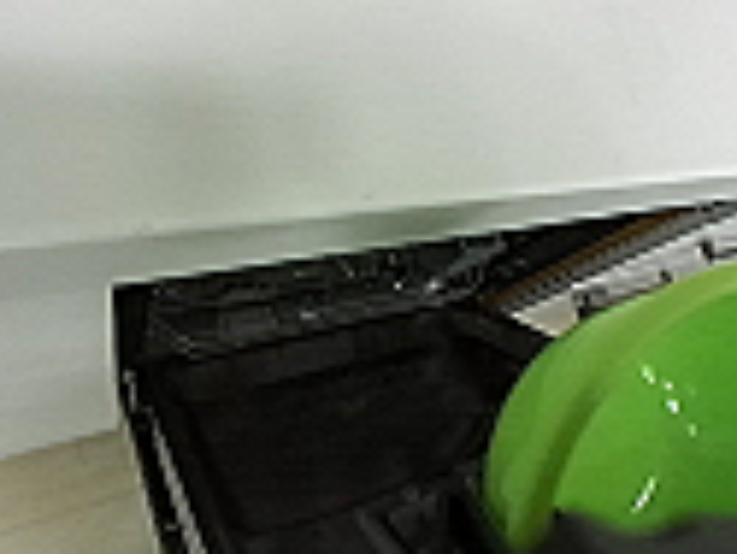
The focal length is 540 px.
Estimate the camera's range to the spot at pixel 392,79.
Somewhere near 0.184 m.
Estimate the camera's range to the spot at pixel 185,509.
Somewhere near 0.465 m.
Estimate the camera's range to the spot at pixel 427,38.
Somewhere near 0.198 m.
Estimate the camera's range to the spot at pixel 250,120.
Somewhere near 0.156 m.
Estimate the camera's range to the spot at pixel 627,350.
Somewhere near 0.173 m.
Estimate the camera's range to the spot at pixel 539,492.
Somewhere near 0.168 m.
